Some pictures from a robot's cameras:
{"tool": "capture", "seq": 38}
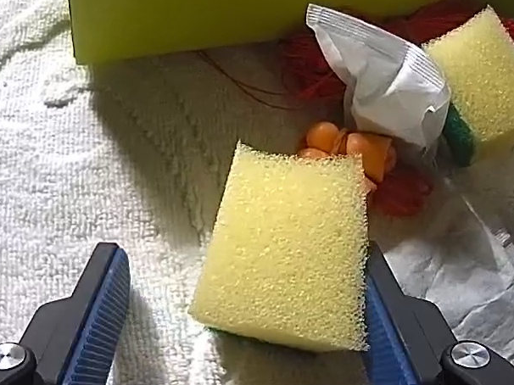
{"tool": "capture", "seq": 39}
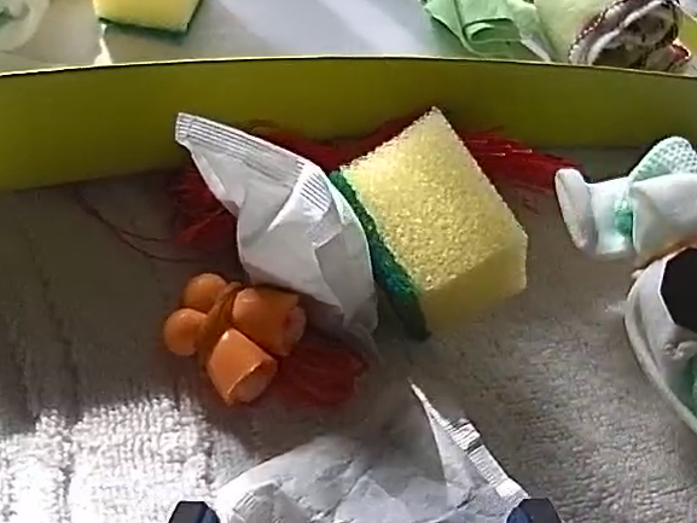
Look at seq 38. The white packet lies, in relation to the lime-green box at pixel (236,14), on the right side of it in the image.
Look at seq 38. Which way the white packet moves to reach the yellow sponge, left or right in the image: left.
